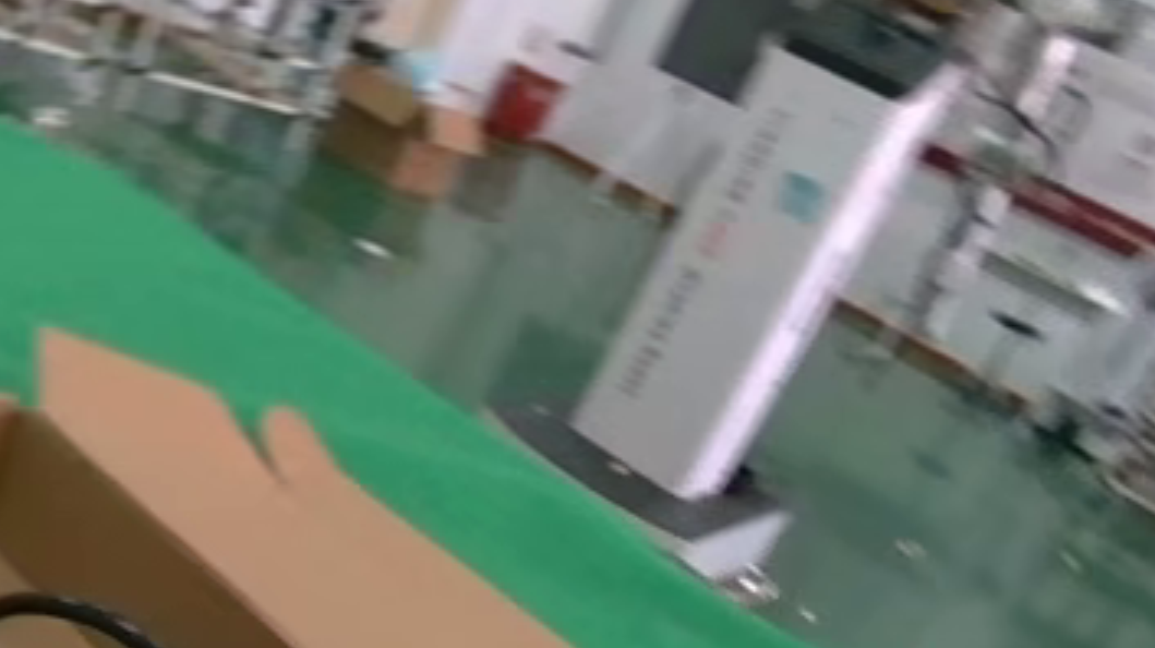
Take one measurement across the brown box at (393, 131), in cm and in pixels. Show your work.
Actual size: about 58.3 cm
Edges: (340, 105), (460, 165)
Size in pixels = sqrt((460 - 340)^2 + (165 - 105)^2) = 134 px
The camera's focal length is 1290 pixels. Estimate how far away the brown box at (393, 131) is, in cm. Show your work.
Distance = focal length * actual size / size in pixels = 1290 * 58.3 / 134 = 561.2 cm
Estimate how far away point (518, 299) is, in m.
4.61
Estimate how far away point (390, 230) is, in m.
4.76
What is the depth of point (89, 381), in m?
0.49
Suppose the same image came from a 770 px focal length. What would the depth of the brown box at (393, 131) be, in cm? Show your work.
Distance = focal length * actual size / size in pixels = 770 * 58.3 / 134 = 335.0 cm
